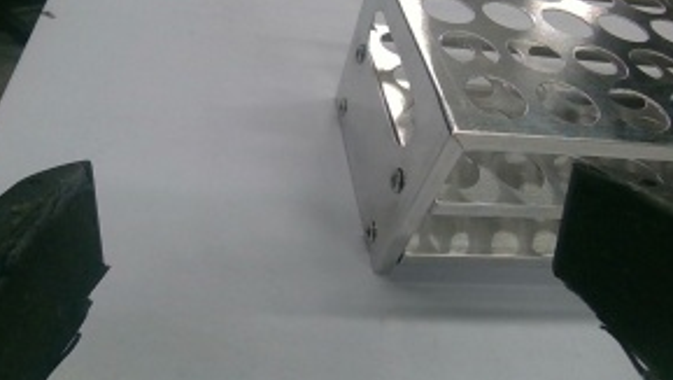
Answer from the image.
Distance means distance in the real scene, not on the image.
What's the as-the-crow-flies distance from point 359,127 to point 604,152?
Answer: Approximately 9.0 cm.
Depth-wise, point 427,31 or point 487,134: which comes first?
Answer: That would be point 487,134.
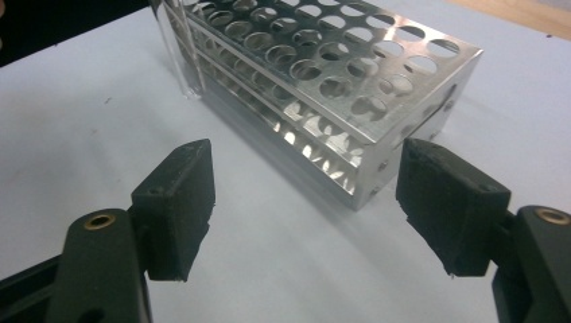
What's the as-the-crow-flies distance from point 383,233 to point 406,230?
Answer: Approximately 1.5 cm.
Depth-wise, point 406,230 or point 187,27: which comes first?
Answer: That would be point 406,230.
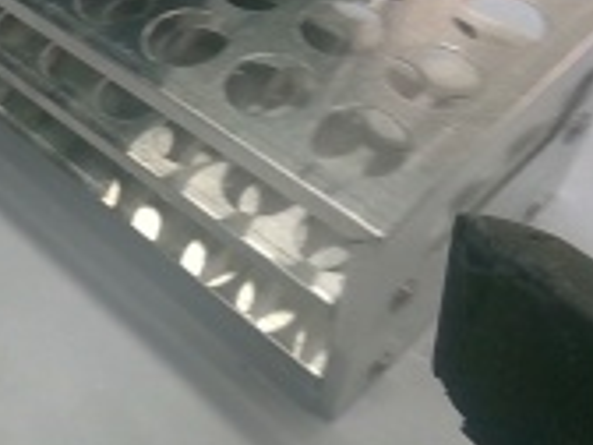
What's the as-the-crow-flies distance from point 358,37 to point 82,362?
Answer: Approximately 10.6 cm.
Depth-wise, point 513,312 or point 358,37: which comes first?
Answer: That would be point 513,312.
